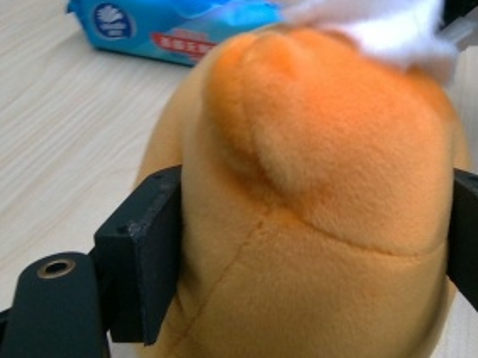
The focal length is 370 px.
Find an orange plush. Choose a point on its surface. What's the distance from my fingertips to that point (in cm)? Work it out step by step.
Where the fingertips would meet: at (309, 189), depth ~ 11.4 cm
Orange plush: at (311, 134), depth ~ 6.6 cm
Ahead = object depth - fingertip depth = 6.6 - 11.4 = -4.8 cm
Right of the fingertips ~ -0.4 cm
Down from the fingertips ~ -1.3 cm
Distance = sqrt(ahead**2 + right**2 + down**2) = sqrt((-4.8)**2 + (-0.4)**2 + (-1.3)**2) = 5.0 cm
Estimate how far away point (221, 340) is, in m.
0.078
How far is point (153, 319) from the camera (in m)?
0.072
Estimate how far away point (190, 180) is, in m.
0.081
